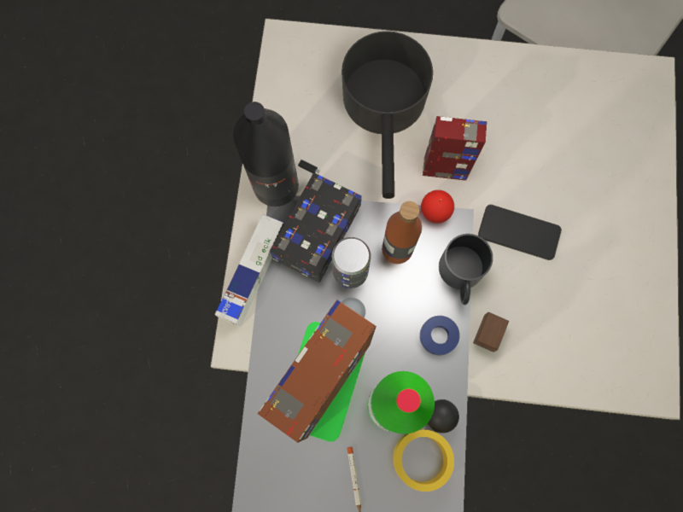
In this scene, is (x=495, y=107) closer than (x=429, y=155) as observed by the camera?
No

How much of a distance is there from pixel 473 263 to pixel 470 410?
979mm

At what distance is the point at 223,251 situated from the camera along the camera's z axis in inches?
86.31

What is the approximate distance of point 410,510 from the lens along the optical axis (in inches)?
44.06

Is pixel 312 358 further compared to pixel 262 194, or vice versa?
pixel 262 194

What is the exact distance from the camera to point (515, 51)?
1332 mm

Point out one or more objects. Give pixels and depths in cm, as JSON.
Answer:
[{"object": "mug", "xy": [465, 263], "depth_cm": 122.0}, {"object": "bottle", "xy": [401, 403], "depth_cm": 85.9}]

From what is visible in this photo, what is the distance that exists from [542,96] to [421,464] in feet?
2.45

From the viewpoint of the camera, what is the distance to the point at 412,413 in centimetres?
88.4

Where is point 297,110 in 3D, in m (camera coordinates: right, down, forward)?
(-0.087, -0.289, 1.302)

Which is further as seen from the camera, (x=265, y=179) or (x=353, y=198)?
(x=353, y=198)

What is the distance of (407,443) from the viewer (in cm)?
110.0

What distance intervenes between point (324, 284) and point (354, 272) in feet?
0.43

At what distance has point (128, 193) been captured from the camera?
2.24 metres

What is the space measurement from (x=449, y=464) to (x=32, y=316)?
1.59 m

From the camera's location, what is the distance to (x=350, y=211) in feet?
3.89

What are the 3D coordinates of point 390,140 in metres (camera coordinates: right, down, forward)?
(0.088, -0.207, 1.173)

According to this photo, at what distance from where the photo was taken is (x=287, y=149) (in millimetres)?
1055
